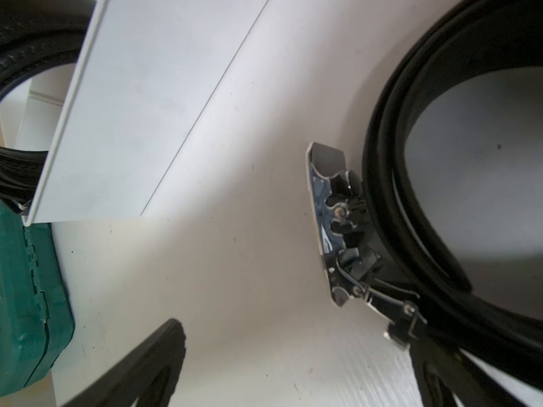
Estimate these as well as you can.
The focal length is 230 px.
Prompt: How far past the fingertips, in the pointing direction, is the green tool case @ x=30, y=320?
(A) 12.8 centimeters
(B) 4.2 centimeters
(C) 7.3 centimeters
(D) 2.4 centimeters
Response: A

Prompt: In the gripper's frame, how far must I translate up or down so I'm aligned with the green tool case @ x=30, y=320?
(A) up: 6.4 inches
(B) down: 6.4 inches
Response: B

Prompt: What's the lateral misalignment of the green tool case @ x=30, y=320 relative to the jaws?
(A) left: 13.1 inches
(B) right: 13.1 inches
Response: A

